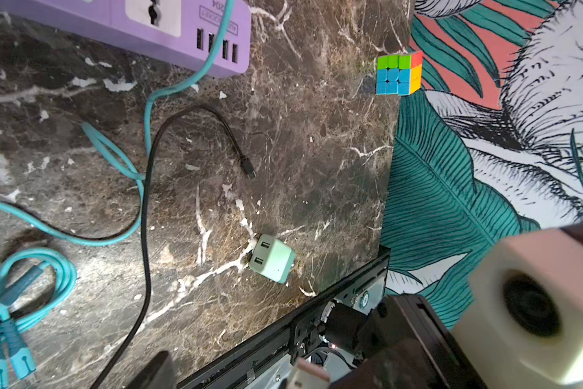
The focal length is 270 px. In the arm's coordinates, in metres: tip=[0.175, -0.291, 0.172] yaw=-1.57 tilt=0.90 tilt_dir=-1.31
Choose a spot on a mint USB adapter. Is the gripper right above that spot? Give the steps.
Mint USB adapter: at (270, 263)
Going straight down, the gripper lands at: (103, 247)
Error right in the picture ≈ 0.146 m
Error up in the picture ≈ -0.058 m
Picture right, in the arm's axes = (cos(yaw), sin(yaw)) = (cos(-1.57), sin(-1.57)) = (0.001, -1.000)
Picture up, in the arm's axes = (-sin(yaw), cos(yaw)) = (1.000, 0.001)
Move = error right · picture right + error up · picture up = 0.146 · (0.001, -1.000) + (-0.058) · (1.000, 0.001) = (-0.058, -0.146) m
New position = tip + move = (0.175, -0.291) + (-0.058, -0.146) = (0.117, -0.437) m
Length of the move = √((-0.058)² + (-0.146)²) = 0.157 m
Lined up (within 0.02 m)? 0.157 ≥ 0.02, so no
